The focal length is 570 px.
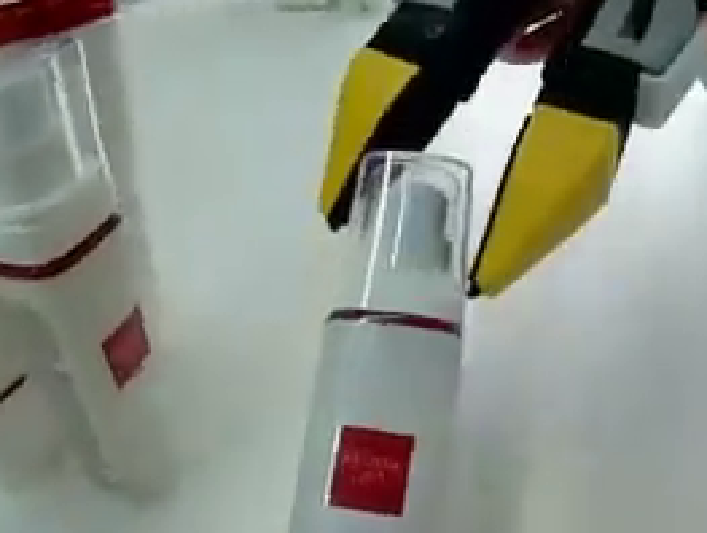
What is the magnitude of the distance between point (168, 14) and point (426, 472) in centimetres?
95.3

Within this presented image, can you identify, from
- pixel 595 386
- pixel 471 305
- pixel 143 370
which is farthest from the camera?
pixel 471 305

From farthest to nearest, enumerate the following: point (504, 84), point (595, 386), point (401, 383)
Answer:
point (504, 84)
point (595, 386)
point (401, 383)

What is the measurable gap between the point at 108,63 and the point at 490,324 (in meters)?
0.16

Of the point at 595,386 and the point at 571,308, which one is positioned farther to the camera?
the point at 571,308

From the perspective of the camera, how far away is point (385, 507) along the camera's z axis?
3.63 inches

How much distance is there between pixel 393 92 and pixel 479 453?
105 millimetres

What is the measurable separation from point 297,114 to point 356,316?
0.31 meters

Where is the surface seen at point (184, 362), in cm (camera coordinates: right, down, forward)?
(-5.9, 3.2, 18.8)

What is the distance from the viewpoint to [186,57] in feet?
1.85

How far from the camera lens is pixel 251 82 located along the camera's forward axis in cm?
47.0

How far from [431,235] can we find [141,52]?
0.61 metres

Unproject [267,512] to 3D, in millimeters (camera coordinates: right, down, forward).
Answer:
(-23, 66, 141)

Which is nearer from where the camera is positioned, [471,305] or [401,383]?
[401,383]

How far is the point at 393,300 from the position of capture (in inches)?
4.35

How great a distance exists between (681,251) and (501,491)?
194 millimetres

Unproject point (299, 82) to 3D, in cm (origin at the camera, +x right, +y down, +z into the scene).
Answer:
(-4.4, -16.0, 47.2)

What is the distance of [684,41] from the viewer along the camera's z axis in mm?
118

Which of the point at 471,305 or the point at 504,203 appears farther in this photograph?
the point at 471,305

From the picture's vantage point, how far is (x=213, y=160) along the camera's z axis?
0.33m

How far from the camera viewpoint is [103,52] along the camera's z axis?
13.4cm

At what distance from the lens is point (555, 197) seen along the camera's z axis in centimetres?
11.7

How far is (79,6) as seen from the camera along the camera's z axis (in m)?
0.12
